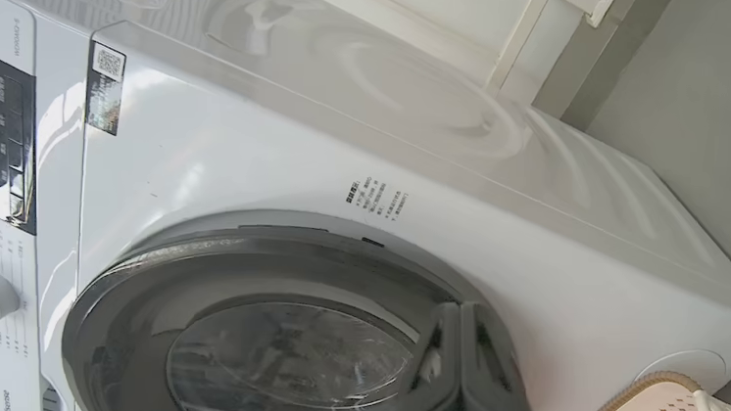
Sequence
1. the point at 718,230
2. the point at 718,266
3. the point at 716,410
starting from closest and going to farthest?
the point at 716,410 < the point at 718,266 < the point at 718,230

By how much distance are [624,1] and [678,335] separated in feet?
3.006

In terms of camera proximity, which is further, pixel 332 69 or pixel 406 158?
pixel 332 69

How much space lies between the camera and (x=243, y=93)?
41.3 cm

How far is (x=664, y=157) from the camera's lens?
82.3 centimetres

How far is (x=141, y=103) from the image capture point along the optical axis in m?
0.417

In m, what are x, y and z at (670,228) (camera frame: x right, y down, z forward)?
(0.399, 0.026, 0.583)

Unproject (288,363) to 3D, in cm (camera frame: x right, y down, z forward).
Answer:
(-9.1, 18.3, 55.3)

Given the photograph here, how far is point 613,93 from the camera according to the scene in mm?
1124

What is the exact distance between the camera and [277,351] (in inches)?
21.18

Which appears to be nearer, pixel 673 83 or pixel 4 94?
pixel 4 94

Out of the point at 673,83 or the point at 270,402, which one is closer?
the point at 270,402

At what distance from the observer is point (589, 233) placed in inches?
17.63

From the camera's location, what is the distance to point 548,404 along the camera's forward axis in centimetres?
51.3

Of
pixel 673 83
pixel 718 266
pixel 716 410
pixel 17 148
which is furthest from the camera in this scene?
pixel 673 83

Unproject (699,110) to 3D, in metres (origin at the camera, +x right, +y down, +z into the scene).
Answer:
(0.570, -0.171, 0.780)

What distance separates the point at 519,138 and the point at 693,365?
36.0cm

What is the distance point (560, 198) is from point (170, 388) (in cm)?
48.7

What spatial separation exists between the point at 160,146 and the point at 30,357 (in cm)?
33.9

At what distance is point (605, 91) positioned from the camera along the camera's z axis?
44.51 inches

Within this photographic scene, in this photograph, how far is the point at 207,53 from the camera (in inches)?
17.78

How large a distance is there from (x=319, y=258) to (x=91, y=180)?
210 millimetres

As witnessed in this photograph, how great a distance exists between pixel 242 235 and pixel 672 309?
418 mm
